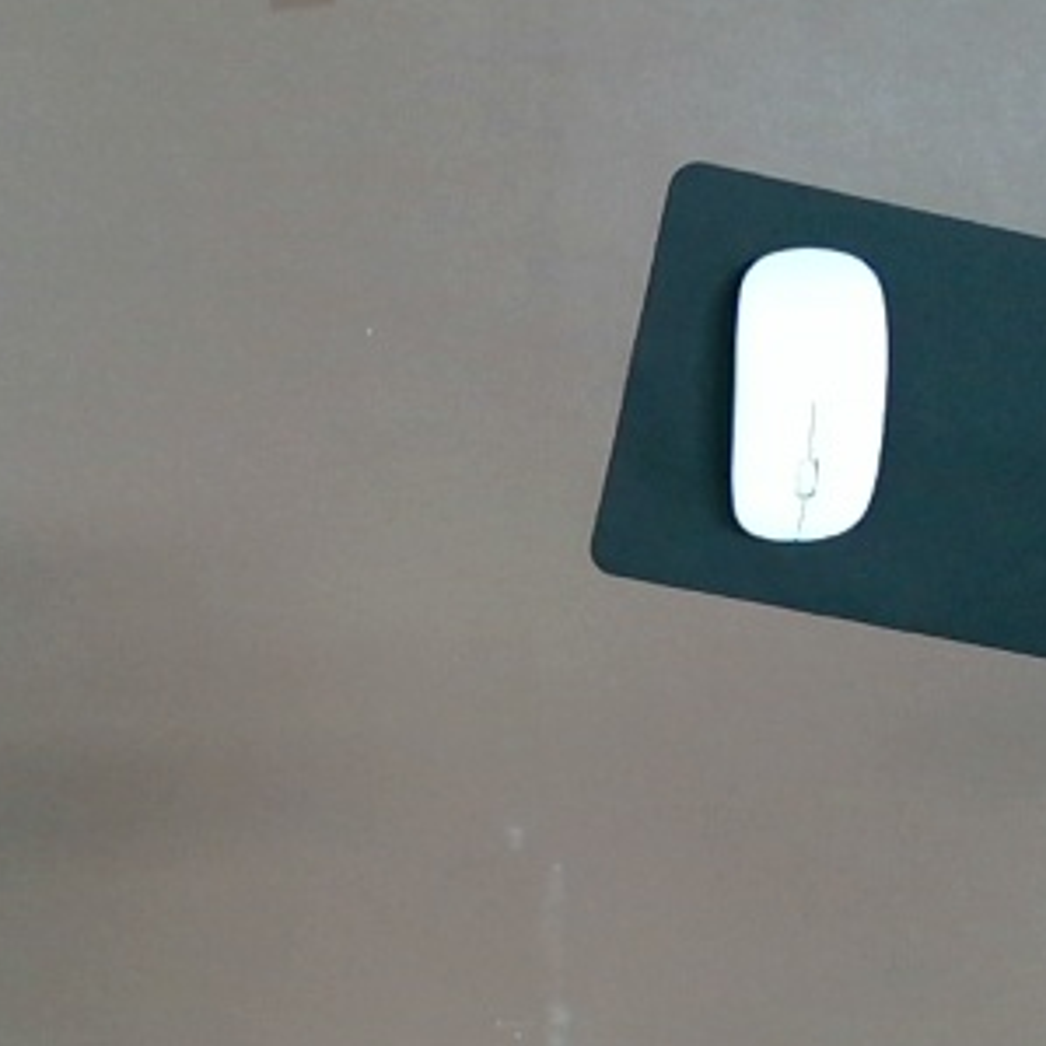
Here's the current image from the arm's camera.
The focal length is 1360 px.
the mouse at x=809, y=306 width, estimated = 5.7 cm.
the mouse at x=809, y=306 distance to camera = 51.4 cm.
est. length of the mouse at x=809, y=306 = 11.1 cm.
